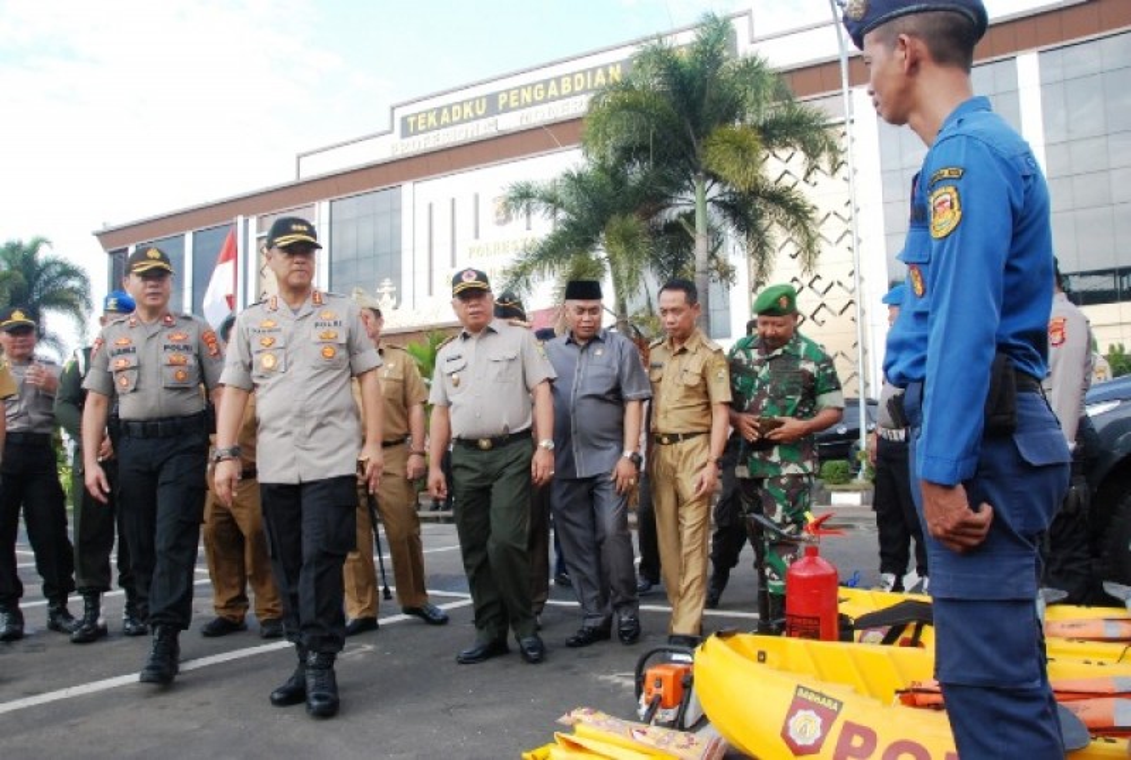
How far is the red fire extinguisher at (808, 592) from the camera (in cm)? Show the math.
Opposite edges: (810, 544), (812, 639)
Actual span ≈ 36.7 cm
Apparent span = √((812 − 810)² + (639 − 544)²) = 95 px
Focal length ≈ 950 px
Distance from the camera = focal length × actual span ÷ apparent span = 950 × 36.7 ÷ 95 = 367.0 cm
